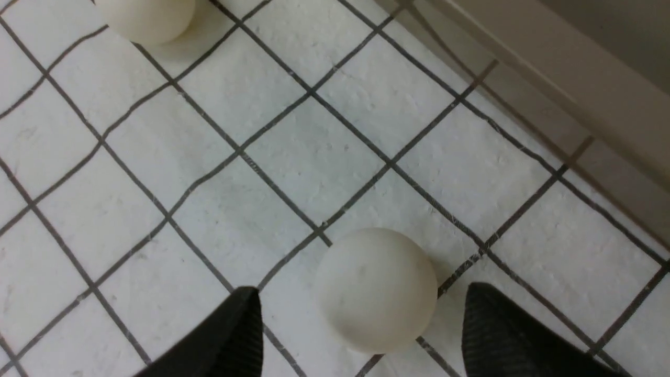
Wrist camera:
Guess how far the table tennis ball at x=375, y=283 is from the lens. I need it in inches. Around 5.5in.
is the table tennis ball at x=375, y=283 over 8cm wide No.
